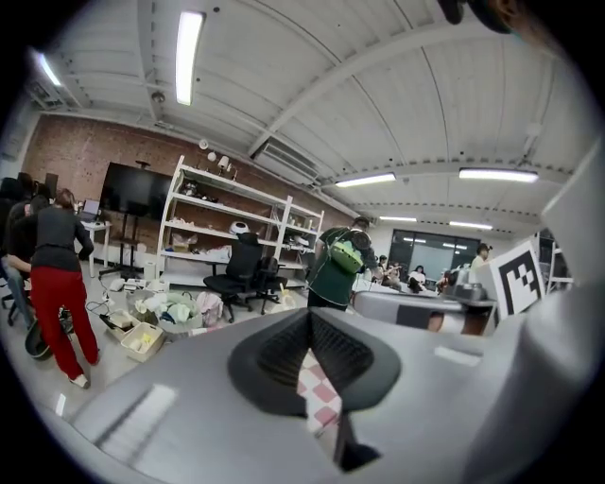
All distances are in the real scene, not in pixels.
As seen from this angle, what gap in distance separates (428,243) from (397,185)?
3.646 m

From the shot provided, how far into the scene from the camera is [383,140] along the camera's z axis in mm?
1676

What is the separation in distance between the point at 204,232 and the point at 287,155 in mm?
1935

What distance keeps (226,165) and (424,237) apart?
6829 millimetres

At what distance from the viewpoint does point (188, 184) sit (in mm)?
1708

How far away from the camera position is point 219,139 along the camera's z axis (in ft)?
7.653

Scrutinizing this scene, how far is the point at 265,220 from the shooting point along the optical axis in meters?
2.525

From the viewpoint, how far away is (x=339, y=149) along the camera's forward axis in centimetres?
219.6

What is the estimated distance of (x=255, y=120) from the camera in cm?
176.9

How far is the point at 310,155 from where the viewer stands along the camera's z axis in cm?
257.3

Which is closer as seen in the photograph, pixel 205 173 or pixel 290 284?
pixel 205 173

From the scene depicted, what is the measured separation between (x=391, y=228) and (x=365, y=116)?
542.5 cm

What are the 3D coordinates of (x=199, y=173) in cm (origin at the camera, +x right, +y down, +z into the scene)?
(-153.2, -98.9, 169.3)

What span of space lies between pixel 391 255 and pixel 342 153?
16.761ft

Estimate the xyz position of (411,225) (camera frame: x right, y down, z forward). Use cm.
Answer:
(449.4, -65.3, 515.8)

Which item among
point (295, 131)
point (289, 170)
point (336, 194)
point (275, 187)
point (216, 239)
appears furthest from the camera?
point (336, 194)

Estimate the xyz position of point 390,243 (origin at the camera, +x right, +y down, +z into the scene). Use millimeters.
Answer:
(3756, 108, 5667)

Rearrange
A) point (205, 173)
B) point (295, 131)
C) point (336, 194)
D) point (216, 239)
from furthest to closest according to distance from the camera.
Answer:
point (336, 194)
point (216, 239)
point (295, 131)
point (205, 173)

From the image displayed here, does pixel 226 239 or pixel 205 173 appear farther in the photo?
pixel 226 239

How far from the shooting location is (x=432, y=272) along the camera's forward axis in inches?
172.10

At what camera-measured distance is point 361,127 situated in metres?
1.565

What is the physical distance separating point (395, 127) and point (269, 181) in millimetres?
2618
